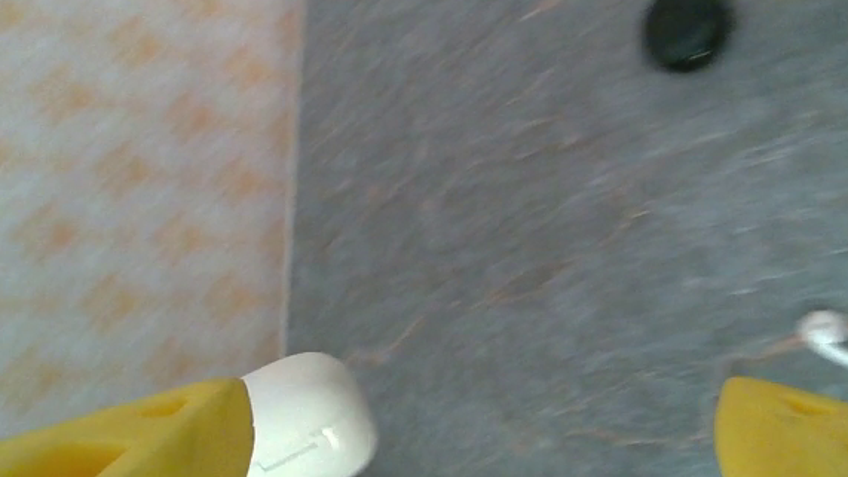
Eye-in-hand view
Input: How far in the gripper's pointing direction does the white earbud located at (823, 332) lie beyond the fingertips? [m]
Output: Still 0.136 metres.
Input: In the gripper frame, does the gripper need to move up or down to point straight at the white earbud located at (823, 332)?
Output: The gripper should go down.
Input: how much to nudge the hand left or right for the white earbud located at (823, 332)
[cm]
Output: Around 15.4 centimetres to the right.
